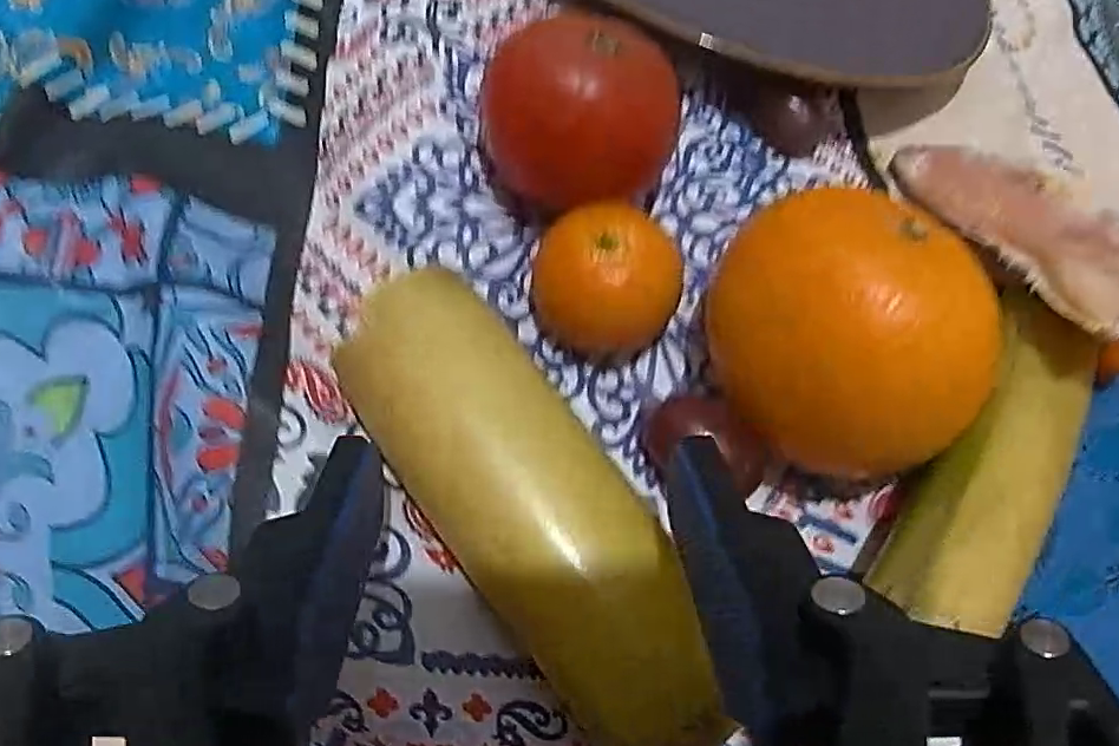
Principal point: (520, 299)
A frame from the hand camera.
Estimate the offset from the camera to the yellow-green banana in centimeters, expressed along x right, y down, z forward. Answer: 0.0, 4.1, 11.7
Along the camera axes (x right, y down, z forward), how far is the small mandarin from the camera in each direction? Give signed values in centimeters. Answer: 1.6, 0.2, 15.3
